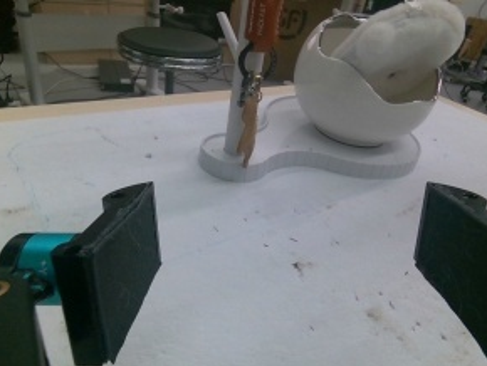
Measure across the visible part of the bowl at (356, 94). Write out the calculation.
True size ≈ 13.0 cm
Edge pixels: (301, 47), (417, 126)
Size in the image = √((417 - 301)² + (126 - 47)²) = 140 px
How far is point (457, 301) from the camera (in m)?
0.09
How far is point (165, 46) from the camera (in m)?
1.02
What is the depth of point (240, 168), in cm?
28.8
